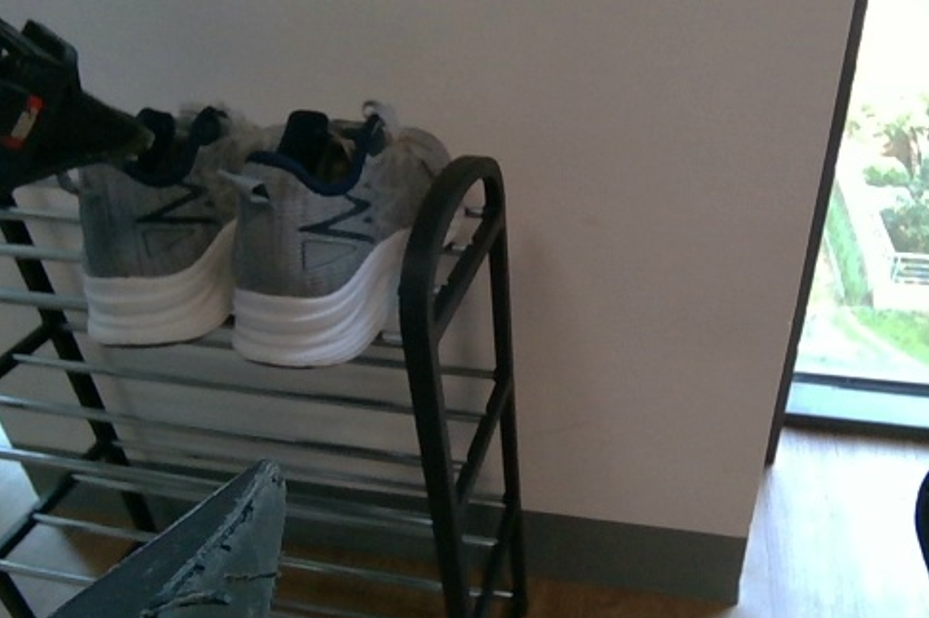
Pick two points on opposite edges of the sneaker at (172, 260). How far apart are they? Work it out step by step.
Real size ≈ 12.6 cm
Edges: (172, 115), (172, 341)
Apparent size = 341 − 115 = 226 px
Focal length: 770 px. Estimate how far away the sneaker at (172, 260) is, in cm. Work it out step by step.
Distance from the camera = focal length × real size / apparent size = 770 × 12.6 / 226 = 42.9 cm
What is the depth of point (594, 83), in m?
0.554
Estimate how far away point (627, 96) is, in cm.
55.6
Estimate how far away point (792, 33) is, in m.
0.518
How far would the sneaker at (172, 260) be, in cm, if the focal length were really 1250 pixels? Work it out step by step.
Distance from the camera = focal length × real size / apparent size = 1250 × 12.6 / 226 = 69.7 cm
